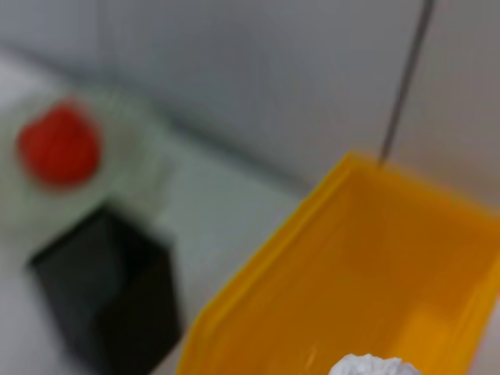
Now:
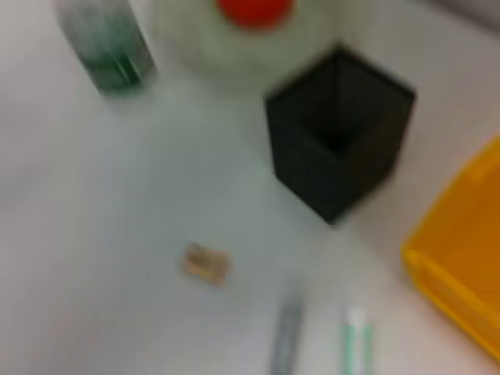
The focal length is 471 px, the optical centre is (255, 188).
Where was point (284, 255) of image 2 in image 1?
out of view
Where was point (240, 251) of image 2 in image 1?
out of view
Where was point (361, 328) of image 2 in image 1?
out of view
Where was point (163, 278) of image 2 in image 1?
out of view
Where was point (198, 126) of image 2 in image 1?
out of view
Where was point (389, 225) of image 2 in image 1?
out of view
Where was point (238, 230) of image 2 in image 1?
out of view
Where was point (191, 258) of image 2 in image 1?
out of view
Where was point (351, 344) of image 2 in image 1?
out of view
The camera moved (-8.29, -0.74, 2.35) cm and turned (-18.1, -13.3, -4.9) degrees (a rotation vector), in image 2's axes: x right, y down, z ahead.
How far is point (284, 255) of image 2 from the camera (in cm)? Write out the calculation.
In image 1: out of view, so can't triangulate
Depth: about 37.5 cm
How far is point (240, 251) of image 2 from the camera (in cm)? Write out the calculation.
In image 1: out of view, so can't triangulate
Depth: about 38.1 cm
